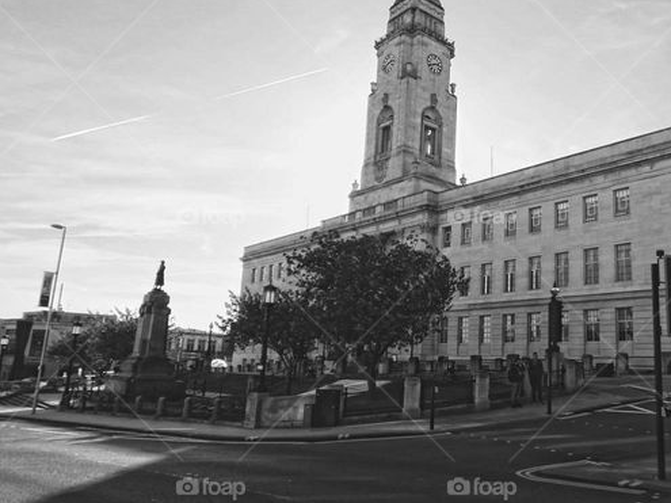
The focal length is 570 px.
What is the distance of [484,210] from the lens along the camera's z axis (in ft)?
176

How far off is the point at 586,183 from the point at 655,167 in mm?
6153

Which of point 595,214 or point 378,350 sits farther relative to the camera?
point 595,214

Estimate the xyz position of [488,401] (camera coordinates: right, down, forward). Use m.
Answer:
(6.90, 6.68, 24.74)

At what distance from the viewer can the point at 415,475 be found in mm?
11138

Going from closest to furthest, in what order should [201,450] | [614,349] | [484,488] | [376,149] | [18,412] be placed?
[484,488], [201,450], [18,412], [614,349], [376,149]

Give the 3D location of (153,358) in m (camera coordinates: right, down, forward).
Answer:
(-9.16, 5.66, 33.36)

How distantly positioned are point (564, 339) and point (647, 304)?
23.7 ft

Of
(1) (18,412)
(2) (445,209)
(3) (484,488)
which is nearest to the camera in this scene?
(3) (484,488)

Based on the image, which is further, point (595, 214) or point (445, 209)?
point (445, 209)

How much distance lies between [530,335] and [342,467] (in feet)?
124

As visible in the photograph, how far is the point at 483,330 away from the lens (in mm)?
50652

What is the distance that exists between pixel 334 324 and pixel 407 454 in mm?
19376

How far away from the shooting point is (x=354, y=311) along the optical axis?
32.7 m

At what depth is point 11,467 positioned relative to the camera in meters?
13.9

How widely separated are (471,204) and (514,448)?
141 feet

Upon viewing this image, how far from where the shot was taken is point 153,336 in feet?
111

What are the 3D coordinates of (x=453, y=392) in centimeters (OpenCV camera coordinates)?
(527, 613, 2458)

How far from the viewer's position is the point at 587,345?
42.2 metres

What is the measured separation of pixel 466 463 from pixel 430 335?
143ft

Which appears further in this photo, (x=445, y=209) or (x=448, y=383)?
(x=445, y=209)

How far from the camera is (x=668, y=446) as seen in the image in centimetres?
1292

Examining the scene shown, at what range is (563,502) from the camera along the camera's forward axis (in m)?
8.41
